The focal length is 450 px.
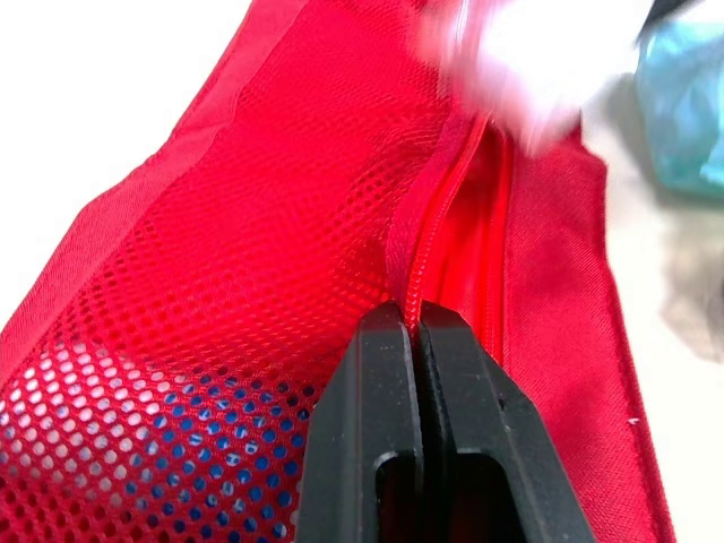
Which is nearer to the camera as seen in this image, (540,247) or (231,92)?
(540,247)

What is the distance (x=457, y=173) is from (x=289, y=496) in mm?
85

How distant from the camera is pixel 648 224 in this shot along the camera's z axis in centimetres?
14.2

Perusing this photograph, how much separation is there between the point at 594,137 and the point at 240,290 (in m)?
0.145

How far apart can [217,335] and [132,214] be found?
0.062m

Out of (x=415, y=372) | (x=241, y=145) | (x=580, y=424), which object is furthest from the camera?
(x=241, y=145)

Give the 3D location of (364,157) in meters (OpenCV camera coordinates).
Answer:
(0.000, -0.035, 0.137)

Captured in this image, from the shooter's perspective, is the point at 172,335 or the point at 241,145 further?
the point at 241,145

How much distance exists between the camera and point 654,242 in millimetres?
137

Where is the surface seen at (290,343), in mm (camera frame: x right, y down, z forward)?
(-17, 16, 101)

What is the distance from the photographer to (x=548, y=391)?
106 mm

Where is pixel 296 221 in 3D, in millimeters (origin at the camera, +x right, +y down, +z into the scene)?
(-18, -14, 124)

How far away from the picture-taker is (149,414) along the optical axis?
3.61 inches

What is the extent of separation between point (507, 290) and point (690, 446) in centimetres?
5.3

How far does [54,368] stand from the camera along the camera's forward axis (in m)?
0.101

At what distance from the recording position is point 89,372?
0.328 ft

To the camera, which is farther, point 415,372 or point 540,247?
point 540,247

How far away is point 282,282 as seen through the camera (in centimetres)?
11.1

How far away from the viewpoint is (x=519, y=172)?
0.451 feet

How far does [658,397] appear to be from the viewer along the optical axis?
4.17 inches

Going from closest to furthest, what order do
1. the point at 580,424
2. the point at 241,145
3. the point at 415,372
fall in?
the point at 415,372, the point at 580,424, the point at 241,145

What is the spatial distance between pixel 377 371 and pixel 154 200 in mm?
108

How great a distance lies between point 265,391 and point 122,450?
3.0cm
